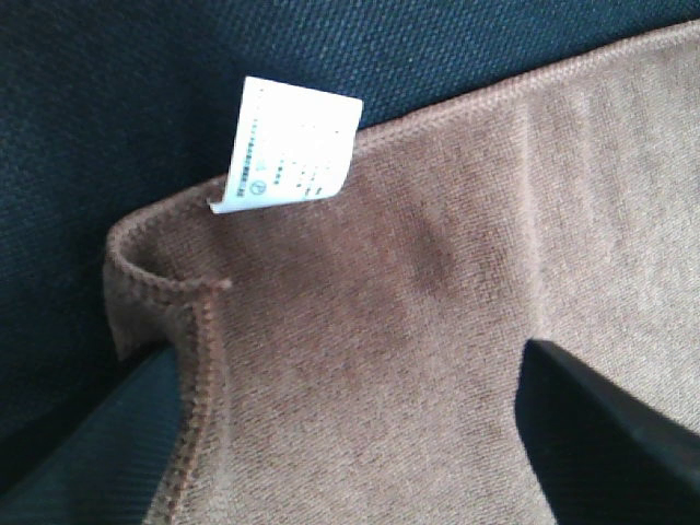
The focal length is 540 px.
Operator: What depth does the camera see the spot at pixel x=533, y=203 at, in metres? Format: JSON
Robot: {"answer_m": 0.159}
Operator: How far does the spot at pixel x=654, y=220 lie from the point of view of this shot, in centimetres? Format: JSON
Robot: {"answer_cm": 17.8}
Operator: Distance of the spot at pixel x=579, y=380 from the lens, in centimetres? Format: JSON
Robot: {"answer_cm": 9.8}
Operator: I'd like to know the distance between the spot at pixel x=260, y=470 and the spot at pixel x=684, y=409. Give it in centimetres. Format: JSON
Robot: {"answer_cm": 15.0}
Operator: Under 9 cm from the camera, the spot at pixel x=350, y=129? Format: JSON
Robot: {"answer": false}
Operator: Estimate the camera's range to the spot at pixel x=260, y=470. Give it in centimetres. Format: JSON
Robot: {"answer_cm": 13.5}
